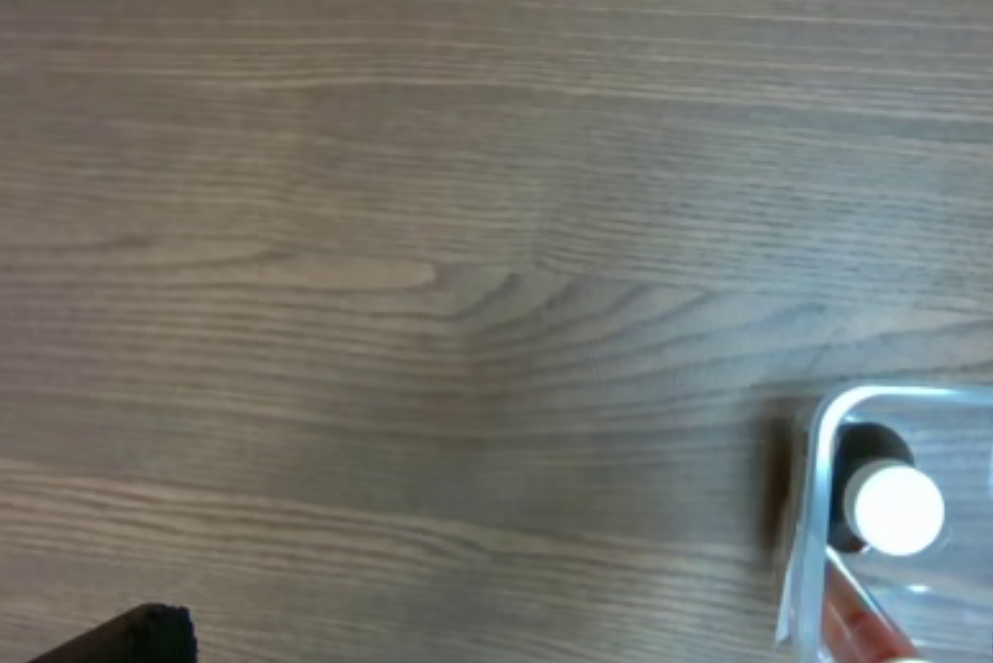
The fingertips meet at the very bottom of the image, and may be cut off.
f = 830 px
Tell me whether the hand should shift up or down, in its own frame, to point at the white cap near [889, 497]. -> down
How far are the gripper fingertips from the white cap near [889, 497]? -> roughly 20.8 centimetres
